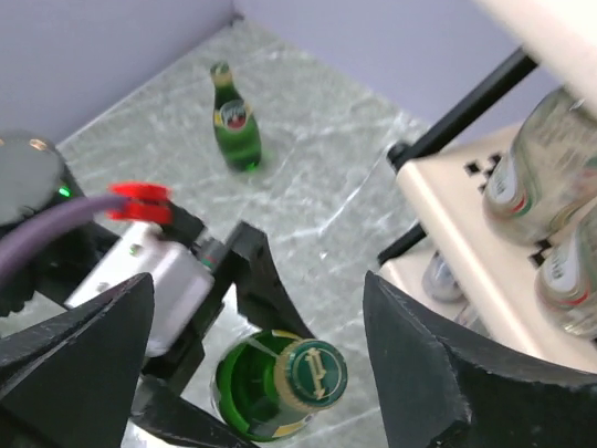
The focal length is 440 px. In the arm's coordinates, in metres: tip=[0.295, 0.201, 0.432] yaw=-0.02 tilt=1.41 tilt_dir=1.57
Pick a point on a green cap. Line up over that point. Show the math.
Green cap: pixel (311, 367)
Where the gripper would land: (318, 428)
Offset right in the image ≈ 0.015 m
Offset up in the image ≈ -0.020 m (as if seen from straight overhead; perspective puts the point's pixel above the landing spot)
Image right, in the arm's axes = (cos(yaw), sin(yaw)) = (cos(-0.02), sin(-0.02)) = (1.000, -0.020)
Image up, in the arm's axes = (-sin(yaw), cos(yaw)) = (0.020, 1.000)
Move = offset right × image right + offset up × image up = 0.015 × (1.000, -0.020) + (-0.020) × (0.020, 1.000) = (0.015, -0.020) m
Goal = tip + move = (0.295, 0.201) + (0.015, -0.020) = (0.310, 0.181) m
Length of the move = √(0.015² + (-0.020)²) = 0.025 m
Lined up before the move (within 0.02 m)? 0.025 ≥ 0.02, so no
